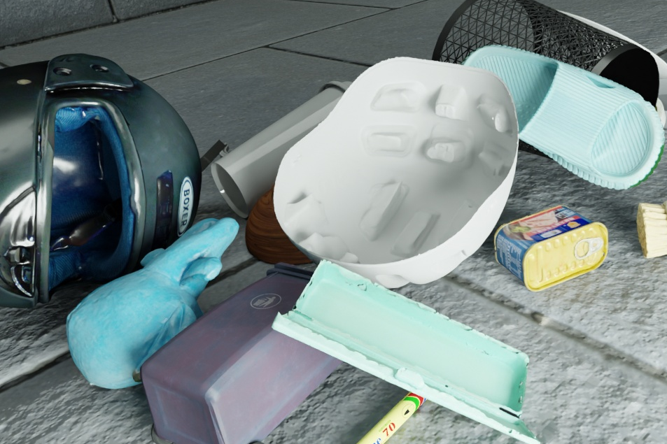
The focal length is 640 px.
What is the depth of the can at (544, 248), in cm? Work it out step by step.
Edges: (500, 264), (604, 224)
True size across the line of sight ≈ 11.2 cm
Apparent size = √((604 - 500)² + (264 - 224)²) = 111 px
Distance from the camera = focal length · true size / apparent size = 640 · 11.2 / 111 = 64.6 cm
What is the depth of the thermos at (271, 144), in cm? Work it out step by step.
Edges: (350, 81), (239, 216)
True size across the line of sight ≈ 23.8 cm
Apparent size = √((350 - 239)² + (216 - 81)²) = 175 px
Distance from the camera = focal length · true size / apparent size = 640 · 23.8 / 175 = 87.0 cm
